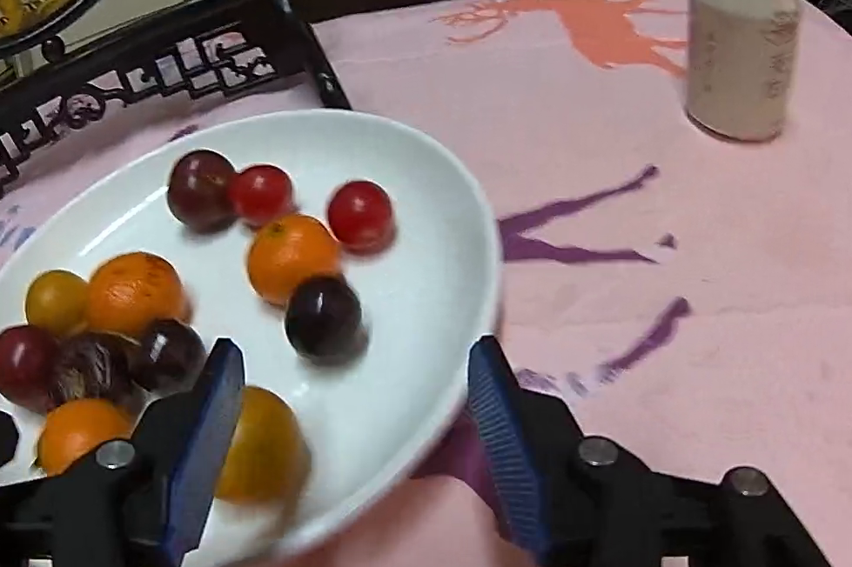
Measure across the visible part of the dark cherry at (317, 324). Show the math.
Actual size ≈ 2.7 cm
Endpoints: (286, 331), (362, 314)
Apparent size = √((362 - 286)² + (331 - 314)²) = 78 px
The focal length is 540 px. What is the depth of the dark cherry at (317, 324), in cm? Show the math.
Distance = focal length × actual size / apparent size = 540 × 2.7 / 78 = 18.7 cm
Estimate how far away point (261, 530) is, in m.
0.144
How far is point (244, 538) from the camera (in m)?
0.142
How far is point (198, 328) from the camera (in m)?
0.225
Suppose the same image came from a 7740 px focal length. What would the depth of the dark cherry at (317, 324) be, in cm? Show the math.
Distance = focal length × actual size / apparent size = 7740 × 2.7 / 78 = 267.9 cm
